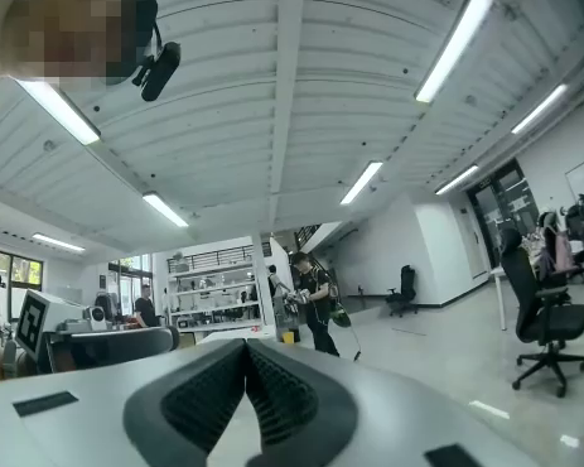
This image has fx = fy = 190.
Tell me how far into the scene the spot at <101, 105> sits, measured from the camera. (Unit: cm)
96.9
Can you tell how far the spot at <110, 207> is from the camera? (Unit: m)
2.232
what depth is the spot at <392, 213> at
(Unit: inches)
186.6
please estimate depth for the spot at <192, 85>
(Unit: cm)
125.9
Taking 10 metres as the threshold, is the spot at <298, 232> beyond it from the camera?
No
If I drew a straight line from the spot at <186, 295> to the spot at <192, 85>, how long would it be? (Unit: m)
3.759
